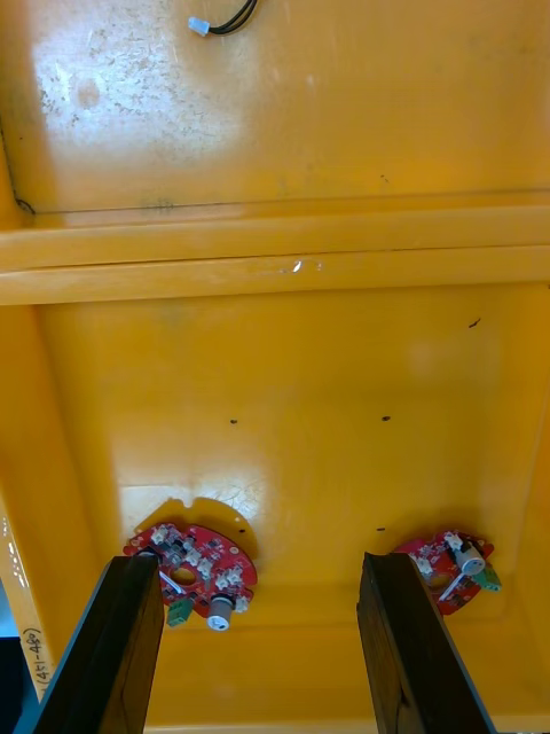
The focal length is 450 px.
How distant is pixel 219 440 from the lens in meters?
0.286

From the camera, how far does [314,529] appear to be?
0.309 m

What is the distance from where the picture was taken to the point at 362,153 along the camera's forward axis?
0.229 meters

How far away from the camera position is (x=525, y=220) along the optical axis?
17.7 cm

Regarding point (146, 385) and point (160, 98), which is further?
point (146, 385)

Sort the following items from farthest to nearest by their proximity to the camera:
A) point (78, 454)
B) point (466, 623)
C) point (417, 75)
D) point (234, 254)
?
point (466, 623), point (78, 454), point (417, 75), point (234, 254)

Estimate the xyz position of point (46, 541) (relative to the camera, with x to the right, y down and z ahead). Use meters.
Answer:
(-0.127, 0.108, 0.260)

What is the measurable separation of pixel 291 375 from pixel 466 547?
165 millimetres

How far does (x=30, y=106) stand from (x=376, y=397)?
0.244 metres

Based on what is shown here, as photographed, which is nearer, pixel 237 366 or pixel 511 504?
pixel 237 366

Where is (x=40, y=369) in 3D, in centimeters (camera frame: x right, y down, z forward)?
(-13.0, 0.8, 26.0)

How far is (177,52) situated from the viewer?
21.4 centimetres

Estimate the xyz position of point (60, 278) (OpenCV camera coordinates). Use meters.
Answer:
(-0.085, -0.032, 0.186)

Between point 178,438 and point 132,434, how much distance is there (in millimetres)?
29

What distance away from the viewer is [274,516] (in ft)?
1.002

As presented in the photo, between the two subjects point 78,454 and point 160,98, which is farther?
point 78,454

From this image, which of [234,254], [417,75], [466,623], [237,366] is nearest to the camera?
[234,254]

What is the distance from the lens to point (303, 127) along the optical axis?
225 mm

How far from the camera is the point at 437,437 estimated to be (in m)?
0.284

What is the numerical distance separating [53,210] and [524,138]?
0.812 ft

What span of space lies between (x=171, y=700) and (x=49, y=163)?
0.346m

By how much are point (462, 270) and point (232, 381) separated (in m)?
0.143

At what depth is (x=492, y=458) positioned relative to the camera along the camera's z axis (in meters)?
0.289
